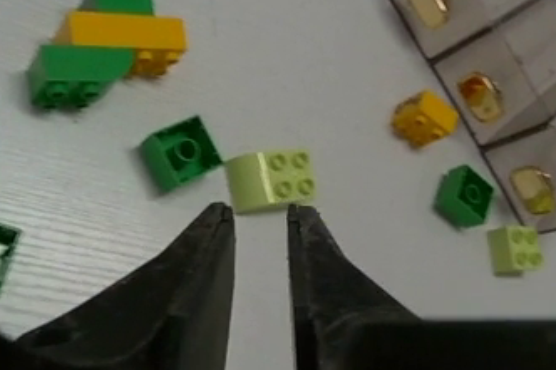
If I flick the yellow brick near (86,29) sideways toward whichever left-or-right border of the image is closest, does it go right or left? Left
To swap the dark green lego near (180,154) and the yellow-green lego near (272,179), which way should someone at the camera slide the dark green lego near (180,154), left or right? Right
If the dark green lego near (180,154) drifted to the left in the image and the yellow brick near (86,29) didn't move, would the two get closer horizontally? Yes
To move the view from the orange-yellow lego near (424,118) over to the yellow-green lego near (272,179), should the camera pan left or right? Left
